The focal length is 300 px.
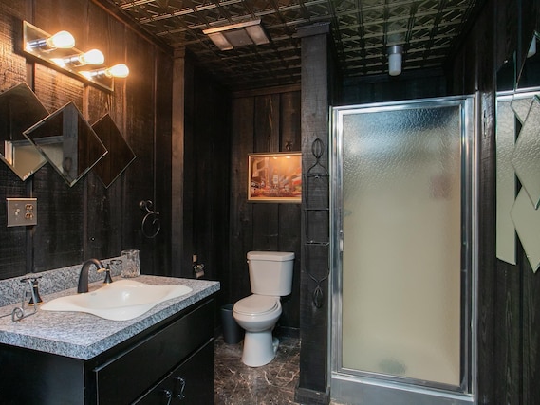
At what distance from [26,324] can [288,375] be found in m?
1.79

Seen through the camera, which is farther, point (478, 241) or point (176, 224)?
point (176, 224)

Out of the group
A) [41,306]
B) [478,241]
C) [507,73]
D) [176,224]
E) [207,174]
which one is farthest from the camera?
[207,174]

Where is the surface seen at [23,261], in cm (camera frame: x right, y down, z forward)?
(-106, 25, 128)

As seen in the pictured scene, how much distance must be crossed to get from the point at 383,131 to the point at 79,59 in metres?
1.79

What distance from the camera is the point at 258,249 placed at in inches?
117

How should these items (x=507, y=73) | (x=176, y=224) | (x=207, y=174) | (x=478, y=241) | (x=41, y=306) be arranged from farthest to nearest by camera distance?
1. (x=207, y=174)
2. (x=176, y=224)
3. (x=478, y=241)
4. (x=507, y=73)
5. (x=41, y=306)

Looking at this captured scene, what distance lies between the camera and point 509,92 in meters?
1.34

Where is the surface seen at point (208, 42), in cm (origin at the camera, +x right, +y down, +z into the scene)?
(-46, -118, 220)

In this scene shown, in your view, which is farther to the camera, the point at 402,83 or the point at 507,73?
the point at 402,83

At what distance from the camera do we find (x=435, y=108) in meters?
1.88

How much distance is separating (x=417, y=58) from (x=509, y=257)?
1747mm

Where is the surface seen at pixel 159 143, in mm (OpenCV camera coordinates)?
(-793, -424, 2149)

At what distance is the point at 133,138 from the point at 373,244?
1.71 metres

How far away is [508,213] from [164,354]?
1.59 metres

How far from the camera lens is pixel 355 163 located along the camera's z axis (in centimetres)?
202

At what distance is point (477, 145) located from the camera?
1.76 m

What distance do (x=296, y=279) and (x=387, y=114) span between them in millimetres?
1673

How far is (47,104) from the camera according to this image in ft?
4.57

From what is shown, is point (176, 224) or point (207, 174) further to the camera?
point (207, 174)

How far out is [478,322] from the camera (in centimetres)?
174

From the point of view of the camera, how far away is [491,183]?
5.17ft

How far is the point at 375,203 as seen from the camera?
2.00 metres
